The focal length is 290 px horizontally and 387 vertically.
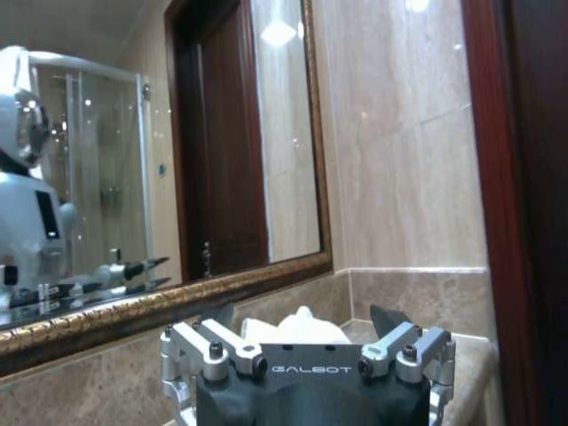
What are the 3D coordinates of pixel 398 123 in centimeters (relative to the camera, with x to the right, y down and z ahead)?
(31.2, -19.4, 81.5)

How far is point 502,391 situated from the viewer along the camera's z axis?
64.7 centimetres

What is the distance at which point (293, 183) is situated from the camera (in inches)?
42.85

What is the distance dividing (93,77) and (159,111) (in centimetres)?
60.0

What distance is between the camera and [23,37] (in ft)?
7.142

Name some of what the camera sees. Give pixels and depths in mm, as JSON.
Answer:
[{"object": "towel", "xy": [296, 326], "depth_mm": 592}]

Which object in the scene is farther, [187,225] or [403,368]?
[187,225]

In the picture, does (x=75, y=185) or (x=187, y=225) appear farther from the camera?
(x=75, y=185)

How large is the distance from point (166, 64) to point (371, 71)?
1434 millimetres

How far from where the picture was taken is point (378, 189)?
861 mm

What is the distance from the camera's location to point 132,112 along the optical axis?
2.099m

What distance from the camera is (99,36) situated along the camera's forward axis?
7.358 ft

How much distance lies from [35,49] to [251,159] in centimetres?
222.9

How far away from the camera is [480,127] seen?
65.6 cm

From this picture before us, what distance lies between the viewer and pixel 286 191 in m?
1.111

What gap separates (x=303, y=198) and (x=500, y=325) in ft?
2.067

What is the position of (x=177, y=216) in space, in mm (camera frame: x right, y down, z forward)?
(-640, 0, 1703)

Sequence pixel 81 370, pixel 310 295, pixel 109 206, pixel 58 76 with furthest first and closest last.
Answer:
1. pixel 109 206
2. pixel 58 76
3. pixel 310 295
4. pixel 81 370
